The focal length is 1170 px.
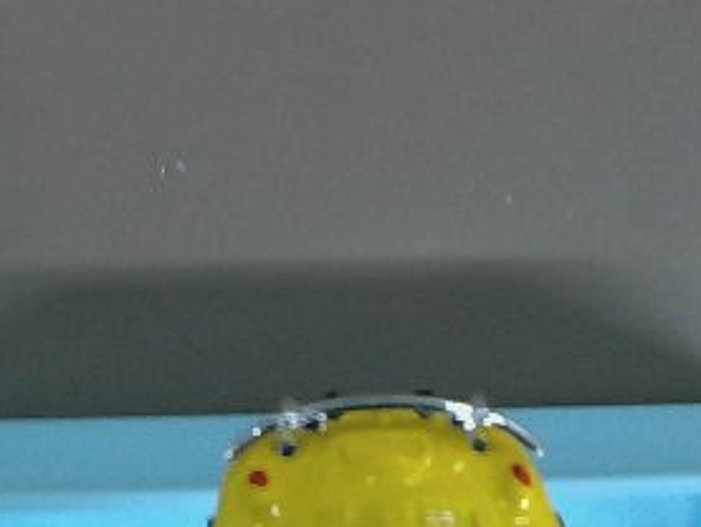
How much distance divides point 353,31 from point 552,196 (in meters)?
0.076

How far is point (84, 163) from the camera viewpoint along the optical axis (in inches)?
13.10

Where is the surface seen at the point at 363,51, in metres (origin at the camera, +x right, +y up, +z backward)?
(0.004, 0.061, -0.336)

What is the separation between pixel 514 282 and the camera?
0.348 m

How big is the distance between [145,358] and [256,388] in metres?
0.034

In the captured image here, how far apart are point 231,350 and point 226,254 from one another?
0.028 meters

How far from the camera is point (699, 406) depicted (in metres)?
0.348

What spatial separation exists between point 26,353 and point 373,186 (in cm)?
11.2

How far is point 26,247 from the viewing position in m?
0.334

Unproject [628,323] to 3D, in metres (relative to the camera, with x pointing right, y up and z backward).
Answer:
(0.082, -0.017, -0.352)

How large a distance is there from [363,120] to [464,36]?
0.125 ft

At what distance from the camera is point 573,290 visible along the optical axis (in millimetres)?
349

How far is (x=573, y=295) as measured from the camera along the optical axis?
34.9 cm

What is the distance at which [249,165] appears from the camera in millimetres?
337

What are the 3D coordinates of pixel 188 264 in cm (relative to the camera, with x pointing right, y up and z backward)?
(-4.7, 0.0, -33.9)

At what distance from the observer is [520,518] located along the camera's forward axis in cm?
16.0

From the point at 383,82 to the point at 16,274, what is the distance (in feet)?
0.394

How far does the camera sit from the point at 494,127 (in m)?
0.342
